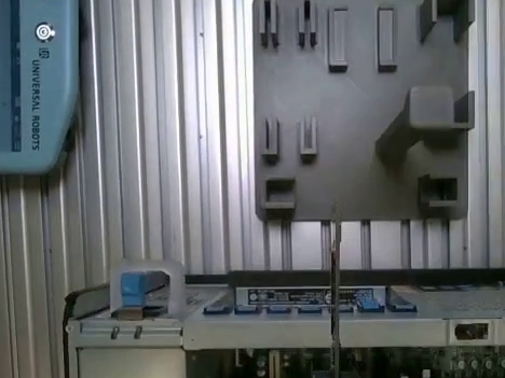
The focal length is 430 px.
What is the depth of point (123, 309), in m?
0.259
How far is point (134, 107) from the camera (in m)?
0.413
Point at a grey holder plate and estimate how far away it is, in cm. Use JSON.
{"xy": [364, 103], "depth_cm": 40.7}
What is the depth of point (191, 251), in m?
0.421
